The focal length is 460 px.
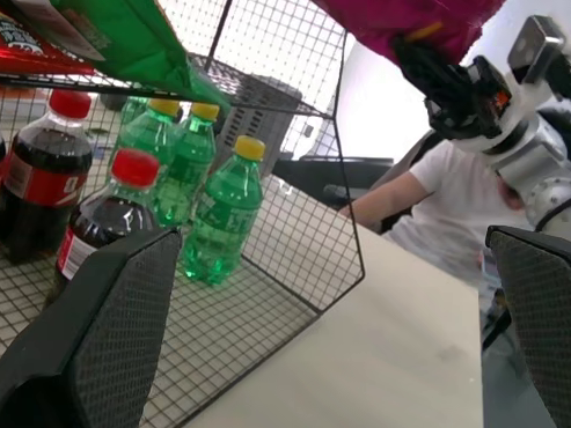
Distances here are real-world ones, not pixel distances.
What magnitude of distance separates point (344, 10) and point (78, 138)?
22.8 cm

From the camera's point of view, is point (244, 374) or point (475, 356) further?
point (475, 356)

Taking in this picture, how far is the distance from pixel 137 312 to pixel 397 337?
0.503m

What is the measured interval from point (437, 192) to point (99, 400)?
1.166 metres

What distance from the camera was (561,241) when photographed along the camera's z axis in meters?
0.086

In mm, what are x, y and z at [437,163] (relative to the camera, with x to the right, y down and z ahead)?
(384, -128, 1140)

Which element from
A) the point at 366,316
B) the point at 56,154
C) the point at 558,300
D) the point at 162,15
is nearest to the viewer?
the point at 558,300

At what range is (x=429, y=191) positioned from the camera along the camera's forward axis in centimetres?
116.3

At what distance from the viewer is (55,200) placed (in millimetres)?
361

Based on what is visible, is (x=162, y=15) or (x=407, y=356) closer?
(x=162, y=15)

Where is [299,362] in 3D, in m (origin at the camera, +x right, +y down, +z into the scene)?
(0.013, 0.138, 0.424)

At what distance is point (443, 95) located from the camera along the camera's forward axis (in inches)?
13.47

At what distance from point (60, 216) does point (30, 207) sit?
0.082 feet

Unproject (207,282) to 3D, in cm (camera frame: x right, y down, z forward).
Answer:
(-8.1, 7.1, 47.5)

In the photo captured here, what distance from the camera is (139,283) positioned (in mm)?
79

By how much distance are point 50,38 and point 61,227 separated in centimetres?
23.2

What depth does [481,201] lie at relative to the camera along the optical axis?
1.079 meters

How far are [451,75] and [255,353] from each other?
11.22 inches

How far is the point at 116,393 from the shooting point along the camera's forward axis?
6.9 centimetres

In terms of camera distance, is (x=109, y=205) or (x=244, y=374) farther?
(x=244, y=374)

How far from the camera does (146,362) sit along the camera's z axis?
0.081 m

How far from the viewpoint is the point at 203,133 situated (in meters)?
0.498

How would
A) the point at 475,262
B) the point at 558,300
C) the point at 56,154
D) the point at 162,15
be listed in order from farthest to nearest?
the point at 475,262
the point at 56,154
the point at 162,15
the point at 558,300
